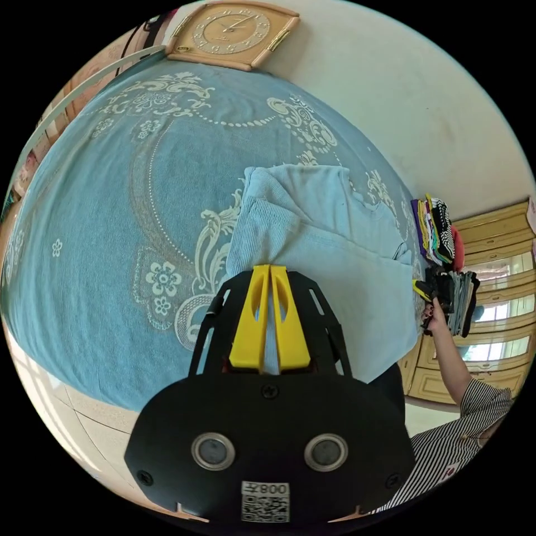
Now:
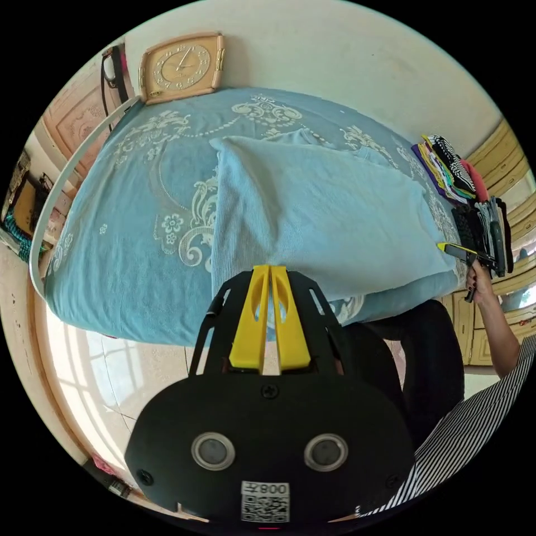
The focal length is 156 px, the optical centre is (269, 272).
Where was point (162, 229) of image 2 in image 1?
[148, 286]
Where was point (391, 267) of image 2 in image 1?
[375, 344]
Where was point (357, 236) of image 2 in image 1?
[361, 319]
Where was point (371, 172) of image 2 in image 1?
[382, 236]
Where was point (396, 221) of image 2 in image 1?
[388, 295]
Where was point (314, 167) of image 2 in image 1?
[344, 228]
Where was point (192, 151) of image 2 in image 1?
[206, 147]
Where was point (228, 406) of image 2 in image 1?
on the gripper
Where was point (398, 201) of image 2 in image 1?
[394, 269]
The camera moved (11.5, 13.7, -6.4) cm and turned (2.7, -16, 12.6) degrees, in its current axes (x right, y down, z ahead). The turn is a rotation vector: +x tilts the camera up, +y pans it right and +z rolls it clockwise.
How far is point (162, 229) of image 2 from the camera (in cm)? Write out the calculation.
Match in image 1: (148, 286)
Lens distortion: too large to triangulate
Depth: about 25.9 cm
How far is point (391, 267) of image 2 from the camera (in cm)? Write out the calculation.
Match in image 1: (375, 344)
Lens distortion: too large to triangulate
Depth: about 28.4 cm
